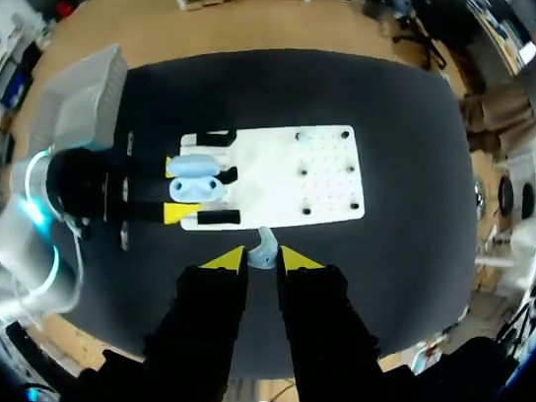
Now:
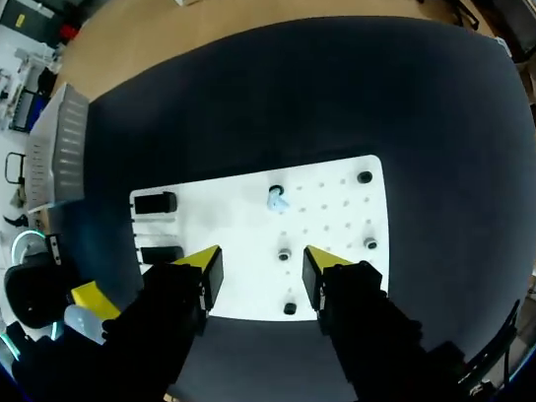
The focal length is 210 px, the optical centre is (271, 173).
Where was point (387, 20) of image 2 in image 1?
[364, 58]
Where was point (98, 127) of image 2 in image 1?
[143, 88]
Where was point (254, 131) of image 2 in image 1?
[285, 107]
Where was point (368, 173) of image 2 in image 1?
[347, 132]
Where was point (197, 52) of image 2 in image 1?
[245, 54]
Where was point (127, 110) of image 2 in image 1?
[182, 80]
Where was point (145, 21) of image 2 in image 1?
[145, 17]
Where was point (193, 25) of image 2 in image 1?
[192, 31]
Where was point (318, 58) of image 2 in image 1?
[322, 75]
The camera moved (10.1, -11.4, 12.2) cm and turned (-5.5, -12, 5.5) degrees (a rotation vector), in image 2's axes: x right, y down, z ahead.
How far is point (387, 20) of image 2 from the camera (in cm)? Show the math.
In image 1: (364, 58)
Lens distortion: too large to triangulate
Depth: about 18.6 cm
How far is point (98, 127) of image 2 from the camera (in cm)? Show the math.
In image 1: (143, 88)
Lens distortion: too large to triangulate
Depth: about 27.7 cm
